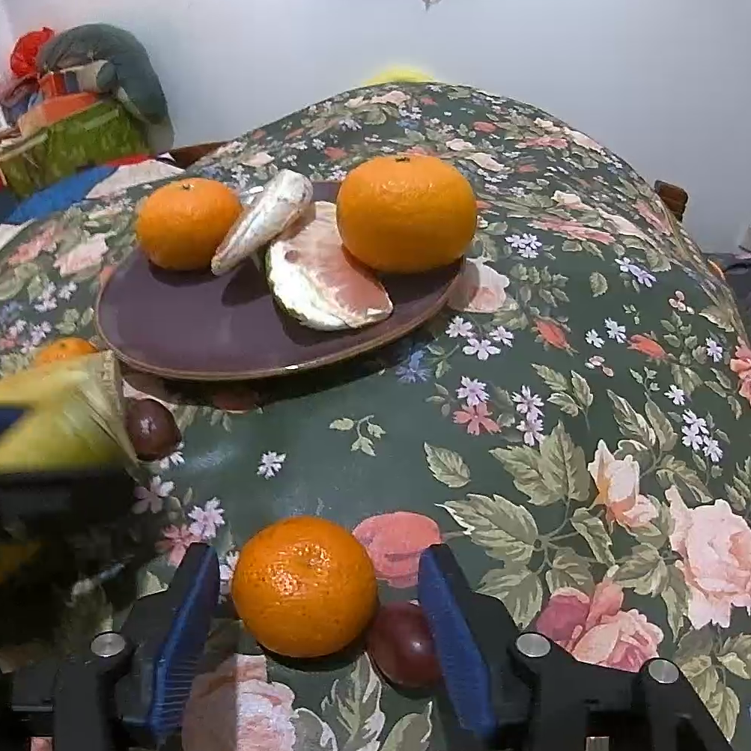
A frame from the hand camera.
What's the large orange seen at (303, 584)'s width?
=> Approx. 3.5 cm
How far is the peeled pomelo wedge seen at (316, 280) located from the dark plate seen at (170, 324)?
=> Approx. 7.8 cm
Work out how far the dark plate is from the camera's viewpoint.
=> Approx. 22.1 cm
The peeled pomelo wedge seen at (316, 280) — depth?
=> Approx. 19.8 cm
